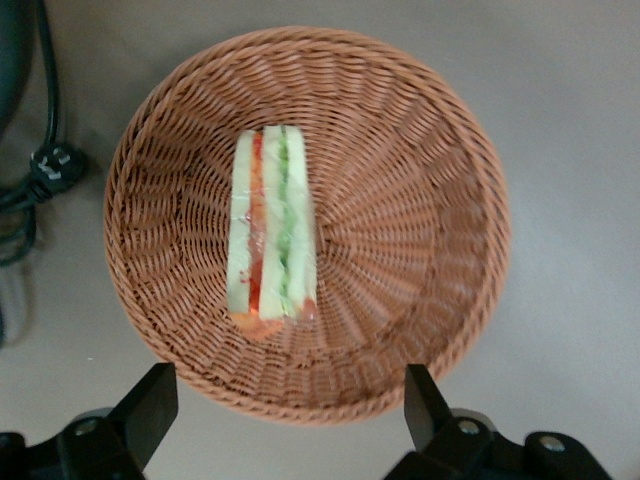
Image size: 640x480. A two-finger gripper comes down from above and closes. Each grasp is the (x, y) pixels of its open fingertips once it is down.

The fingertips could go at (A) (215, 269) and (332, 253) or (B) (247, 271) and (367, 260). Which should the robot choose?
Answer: A

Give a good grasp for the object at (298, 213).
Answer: [[204, 268], [343, 249]]

